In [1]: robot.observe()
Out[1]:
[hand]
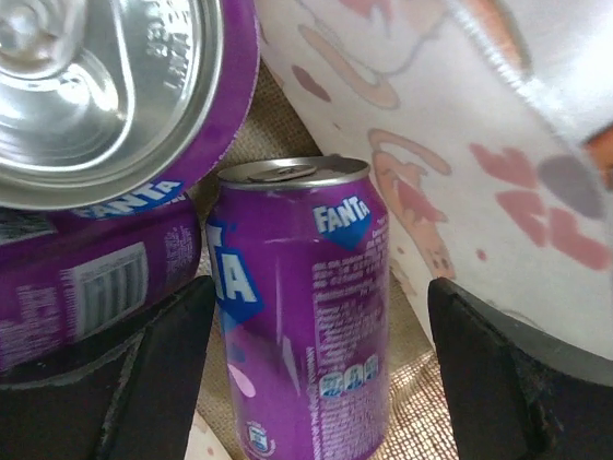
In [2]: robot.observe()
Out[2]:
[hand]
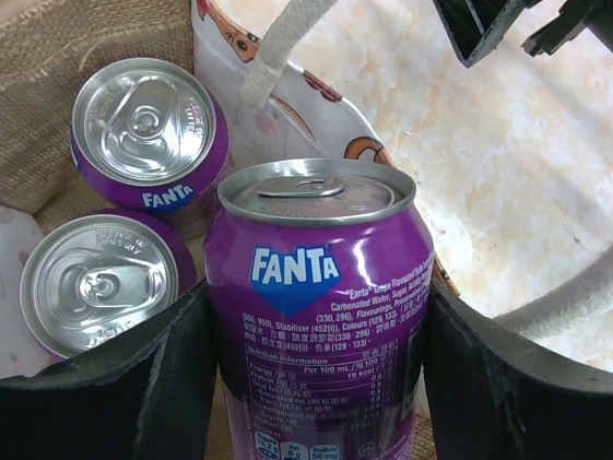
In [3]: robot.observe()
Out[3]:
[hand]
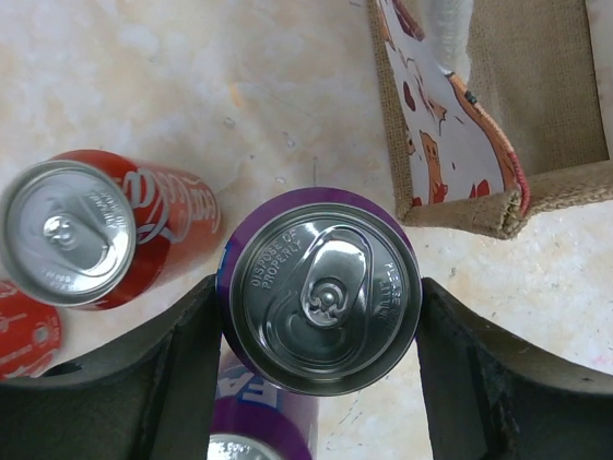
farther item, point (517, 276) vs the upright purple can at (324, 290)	point (517, 276)
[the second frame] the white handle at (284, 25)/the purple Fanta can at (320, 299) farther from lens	the white handle
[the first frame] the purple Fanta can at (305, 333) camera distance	12.7 centimetres
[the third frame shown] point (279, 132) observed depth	26.5 centimetres
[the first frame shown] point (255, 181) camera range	12.5 centimetres
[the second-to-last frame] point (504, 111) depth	34.0 centimetres
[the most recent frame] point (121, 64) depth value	26.8 centimetres
